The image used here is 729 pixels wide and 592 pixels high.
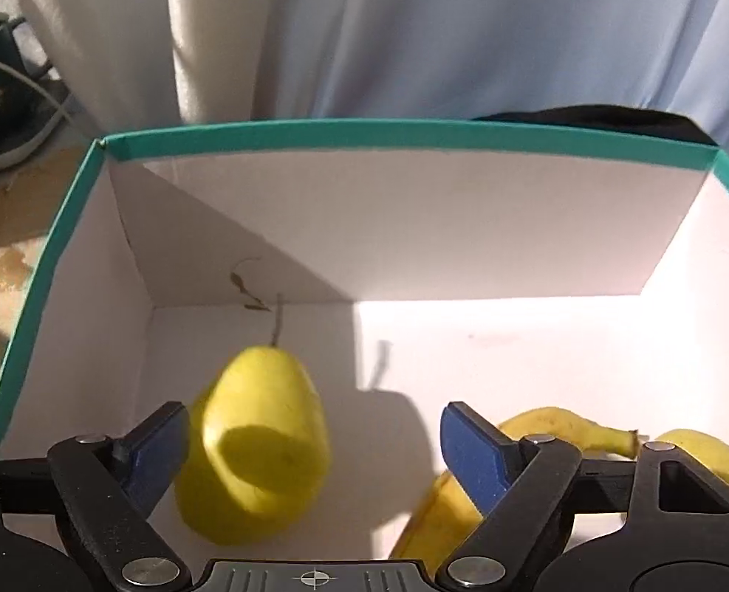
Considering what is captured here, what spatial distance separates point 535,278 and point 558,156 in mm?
79

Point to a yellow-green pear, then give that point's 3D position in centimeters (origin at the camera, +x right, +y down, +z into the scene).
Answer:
(254, 459), at (-3.4, 5.1, 16.5)

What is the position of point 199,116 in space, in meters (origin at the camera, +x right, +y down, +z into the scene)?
(-0.124, -0.137, 0.392)

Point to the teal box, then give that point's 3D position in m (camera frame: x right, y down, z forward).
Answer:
(46,300), at (-0.099, 0.002, 0.153)

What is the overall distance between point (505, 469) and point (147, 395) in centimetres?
18.9

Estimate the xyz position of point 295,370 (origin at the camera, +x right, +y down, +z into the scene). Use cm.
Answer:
(-2.4, 2.7, 19.5)

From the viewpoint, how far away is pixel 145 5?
12.85 inches

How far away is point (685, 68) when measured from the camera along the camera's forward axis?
1.476 feet

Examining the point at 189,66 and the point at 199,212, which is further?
the point at 189,66

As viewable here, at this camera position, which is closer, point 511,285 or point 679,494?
point 679,494

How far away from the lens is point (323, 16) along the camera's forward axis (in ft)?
1.277

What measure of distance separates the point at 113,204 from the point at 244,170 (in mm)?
58

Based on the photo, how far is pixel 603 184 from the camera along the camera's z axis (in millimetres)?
235

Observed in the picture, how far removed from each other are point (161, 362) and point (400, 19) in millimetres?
310

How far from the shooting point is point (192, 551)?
19.5 centimetres

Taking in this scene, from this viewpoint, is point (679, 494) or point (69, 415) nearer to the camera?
point (679, 494)

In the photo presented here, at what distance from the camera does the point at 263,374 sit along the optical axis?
18.7 centimetres

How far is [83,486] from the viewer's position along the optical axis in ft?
0.262

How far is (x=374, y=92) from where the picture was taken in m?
0.447

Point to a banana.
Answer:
(563,426)
